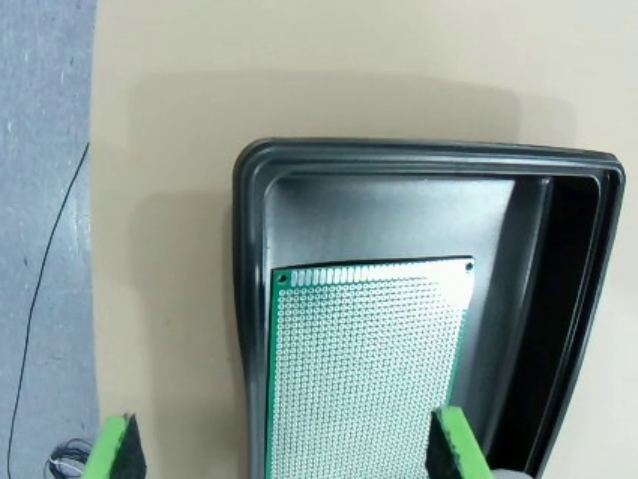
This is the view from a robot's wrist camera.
- more distant of pixel x=475, y=215 / pixel x=240, y=96: pixel x=475, y=215
- farthest of the BCB at x=365, y=389 and pixel x=362, y=149: BCB at x=365, y=389
- range to pixel x=581, y=325 (inches): 7.5
- lens-to-pixel x=548, y=400 distance (inches): 8.1
- depth at pixel x=377, y=308 (inches): 7.7
